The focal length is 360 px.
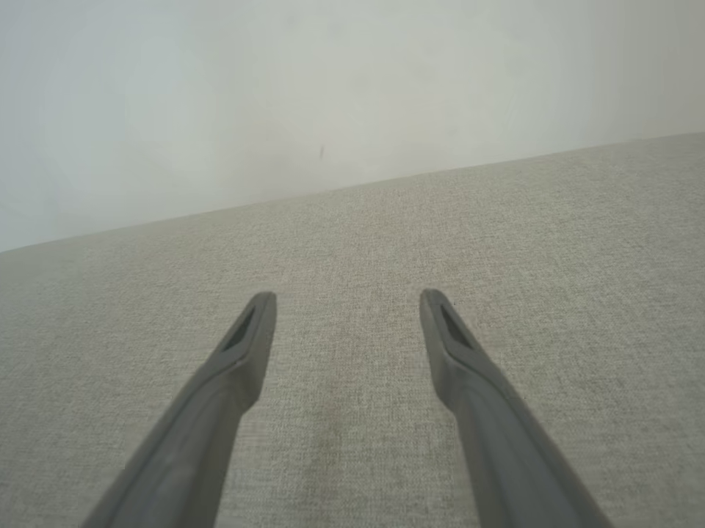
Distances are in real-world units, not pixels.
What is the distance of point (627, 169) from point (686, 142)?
0.101 m

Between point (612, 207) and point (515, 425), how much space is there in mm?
225

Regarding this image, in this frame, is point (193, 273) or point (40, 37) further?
point (40, 37)

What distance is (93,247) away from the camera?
1.226 feet

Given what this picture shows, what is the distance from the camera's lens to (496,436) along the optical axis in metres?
0.063

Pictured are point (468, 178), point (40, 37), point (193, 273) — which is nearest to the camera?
point (193, 273)

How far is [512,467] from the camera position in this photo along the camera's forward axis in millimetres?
58

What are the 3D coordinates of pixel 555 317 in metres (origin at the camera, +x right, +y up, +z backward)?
(0.095, -0.025, -0.162)

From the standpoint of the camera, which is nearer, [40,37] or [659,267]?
[659,267]

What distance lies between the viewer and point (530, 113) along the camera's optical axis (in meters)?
0.465

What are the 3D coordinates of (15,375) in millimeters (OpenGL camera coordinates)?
(-209, -69, -213)

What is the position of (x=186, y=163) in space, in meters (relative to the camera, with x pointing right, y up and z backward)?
(-0.251, 0.151, -0.557)

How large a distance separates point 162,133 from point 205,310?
42.4cm

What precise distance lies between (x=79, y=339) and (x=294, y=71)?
0.397 metres

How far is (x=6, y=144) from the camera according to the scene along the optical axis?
57.1 centimetres

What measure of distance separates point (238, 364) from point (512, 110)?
19.69 inches

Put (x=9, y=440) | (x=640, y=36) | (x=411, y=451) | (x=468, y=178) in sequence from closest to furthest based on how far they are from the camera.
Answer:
(x=411, y=451), (x=9, y=440), (x=468, y=178), (x=640, y=36)

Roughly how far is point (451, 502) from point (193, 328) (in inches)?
6.56

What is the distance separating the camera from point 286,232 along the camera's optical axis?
300mm

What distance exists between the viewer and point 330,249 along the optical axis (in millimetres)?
254

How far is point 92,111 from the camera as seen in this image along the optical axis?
0.529 m

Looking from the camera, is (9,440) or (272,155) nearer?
(9,440)

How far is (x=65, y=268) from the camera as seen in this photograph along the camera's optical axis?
33.6cm
